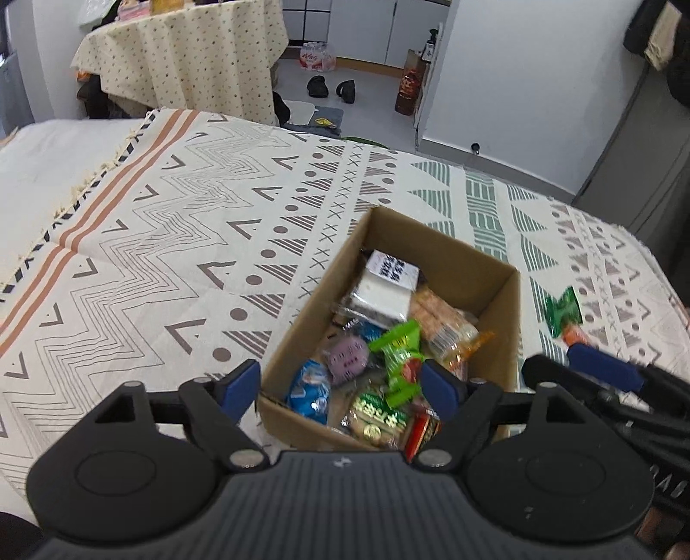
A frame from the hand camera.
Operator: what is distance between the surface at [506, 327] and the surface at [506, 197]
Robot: 35.3cm
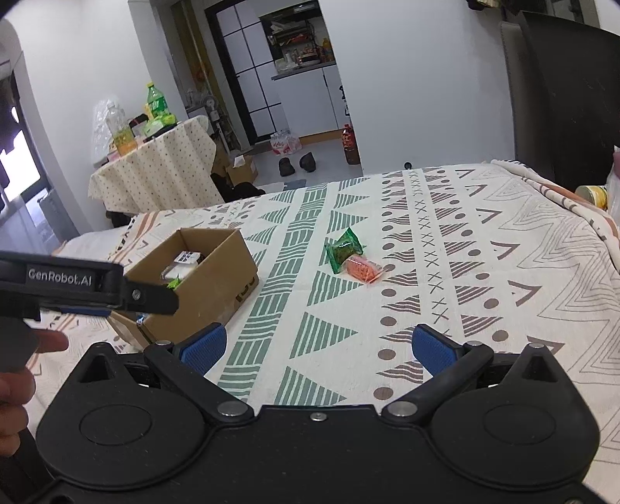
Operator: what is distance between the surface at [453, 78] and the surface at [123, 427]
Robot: 161.5cm
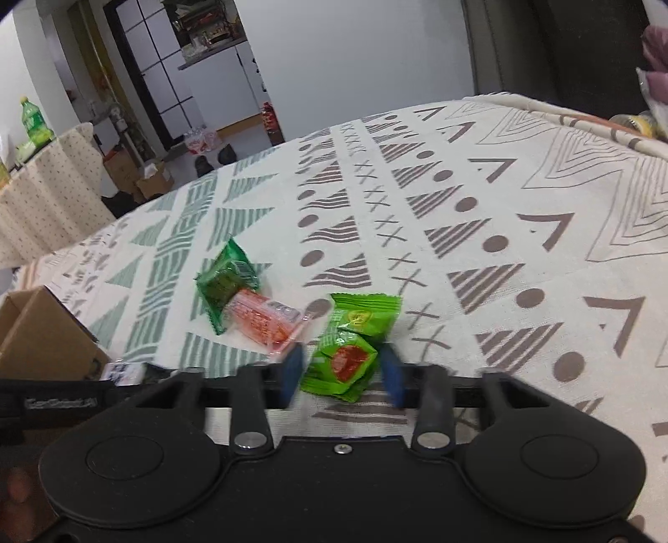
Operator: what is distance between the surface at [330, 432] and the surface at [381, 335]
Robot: 5.4cm
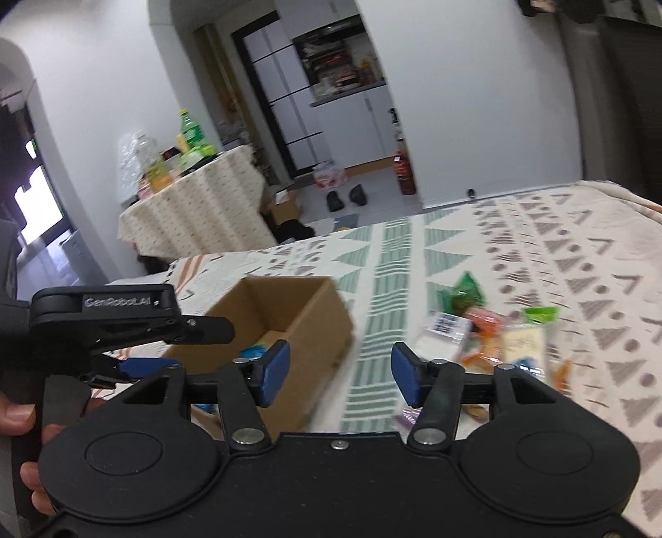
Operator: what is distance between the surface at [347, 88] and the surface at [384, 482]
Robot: 293.7cm
